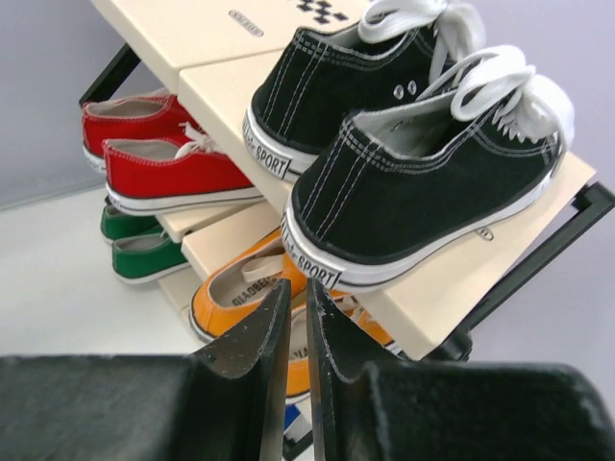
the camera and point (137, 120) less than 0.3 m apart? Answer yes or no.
No
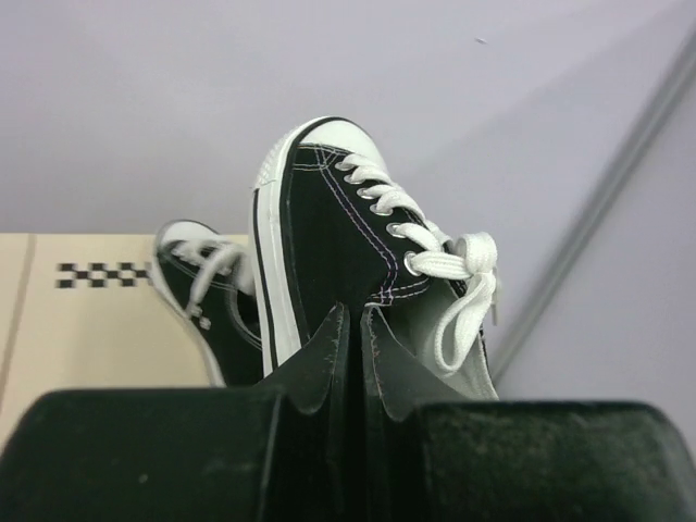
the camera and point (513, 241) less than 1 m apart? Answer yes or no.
Yes
